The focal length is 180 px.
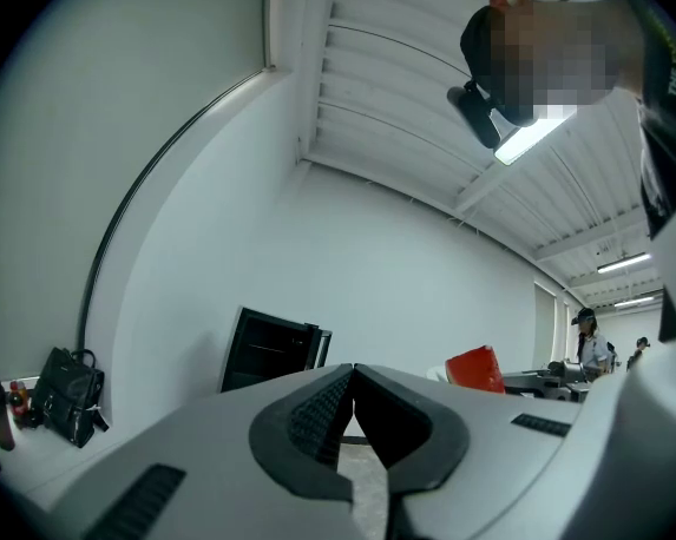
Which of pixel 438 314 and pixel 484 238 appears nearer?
pixel 438 314

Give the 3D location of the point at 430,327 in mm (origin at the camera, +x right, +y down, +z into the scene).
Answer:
(935, 587, 1632)

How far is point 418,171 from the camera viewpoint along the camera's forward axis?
5.867ft

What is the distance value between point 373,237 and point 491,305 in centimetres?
174.5

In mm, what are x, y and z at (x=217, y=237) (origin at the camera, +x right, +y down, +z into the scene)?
(-736, -200, 981)

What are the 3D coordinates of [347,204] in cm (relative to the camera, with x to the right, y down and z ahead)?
(9.7, -71.4, 187.1)

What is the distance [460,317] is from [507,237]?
1.471m

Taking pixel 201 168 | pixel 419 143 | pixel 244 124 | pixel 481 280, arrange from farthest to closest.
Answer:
1. pixel 481 280
2. pixel 419 143
3. pixel 244 124
4. pixel 201 168

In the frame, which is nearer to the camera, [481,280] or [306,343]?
[306,343]

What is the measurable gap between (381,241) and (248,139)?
1.444 metres

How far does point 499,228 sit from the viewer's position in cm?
191.1

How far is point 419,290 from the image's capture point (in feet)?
5.637

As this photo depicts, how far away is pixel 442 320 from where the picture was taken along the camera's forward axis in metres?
1.664

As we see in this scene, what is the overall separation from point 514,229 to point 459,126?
1719 millimetres

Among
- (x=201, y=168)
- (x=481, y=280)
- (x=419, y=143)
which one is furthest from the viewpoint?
(x=481, y=280)

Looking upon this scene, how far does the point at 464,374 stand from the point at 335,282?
1.480 meters

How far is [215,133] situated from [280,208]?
42.74 inches

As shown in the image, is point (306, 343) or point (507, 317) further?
point (507, 317)

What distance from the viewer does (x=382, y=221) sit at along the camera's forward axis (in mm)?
1872

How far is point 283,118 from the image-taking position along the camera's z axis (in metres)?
1.179

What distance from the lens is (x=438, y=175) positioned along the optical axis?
5.658ft

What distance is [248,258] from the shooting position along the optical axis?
58.71 inches

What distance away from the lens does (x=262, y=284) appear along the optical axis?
60.46 inches
